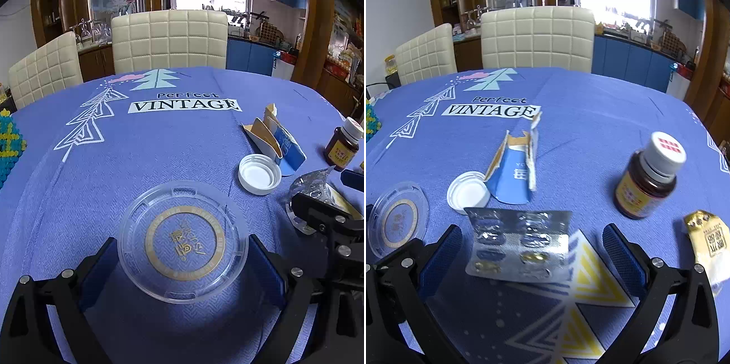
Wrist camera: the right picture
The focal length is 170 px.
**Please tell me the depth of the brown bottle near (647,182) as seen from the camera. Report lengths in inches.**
4.2 inches

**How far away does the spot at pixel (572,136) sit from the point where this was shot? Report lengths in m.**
0.201 metres

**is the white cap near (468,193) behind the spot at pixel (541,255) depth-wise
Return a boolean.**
True

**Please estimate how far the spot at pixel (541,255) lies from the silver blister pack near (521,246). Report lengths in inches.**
0.6 inches

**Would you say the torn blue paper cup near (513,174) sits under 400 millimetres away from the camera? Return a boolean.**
True

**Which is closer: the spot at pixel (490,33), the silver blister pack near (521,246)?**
The silver blister pack near (521,246)

